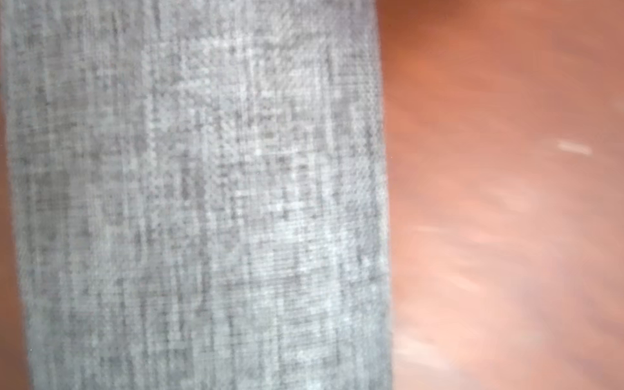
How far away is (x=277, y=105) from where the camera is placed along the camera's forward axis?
0.202 ft

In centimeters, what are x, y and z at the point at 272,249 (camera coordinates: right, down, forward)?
(-0.6, 0.7, 6.3)

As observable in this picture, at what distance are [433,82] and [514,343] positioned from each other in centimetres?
6.0

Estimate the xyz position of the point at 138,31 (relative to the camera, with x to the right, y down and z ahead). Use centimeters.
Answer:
(-2.5, -2.2, 5.6)

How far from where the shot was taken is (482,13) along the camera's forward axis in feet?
0.357

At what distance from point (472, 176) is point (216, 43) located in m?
0.074

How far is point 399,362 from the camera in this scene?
0.363ft

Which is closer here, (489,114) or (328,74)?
(328,74)

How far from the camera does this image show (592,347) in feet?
0.385

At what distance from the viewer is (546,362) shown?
0.116 m

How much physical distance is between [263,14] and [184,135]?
0.066ft

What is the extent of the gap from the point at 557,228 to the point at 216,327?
0.288 feet

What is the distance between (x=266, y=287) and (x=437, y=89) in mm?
68

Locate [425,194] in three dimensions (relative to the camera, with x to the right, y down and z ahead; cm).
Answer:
(2.5, -0.1, 10.9)

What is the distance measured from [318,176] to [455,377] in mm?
70

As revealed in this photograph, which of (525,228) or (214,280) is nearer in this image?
(214,280)

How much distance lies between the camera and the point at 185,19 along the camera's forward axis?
57mm

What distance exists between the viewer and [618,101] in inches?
4.52

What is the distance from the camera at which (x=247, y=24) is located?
60mm

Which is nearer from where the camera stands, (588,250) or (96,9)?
(96,9)

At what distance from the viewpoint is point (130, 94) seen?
56 mm
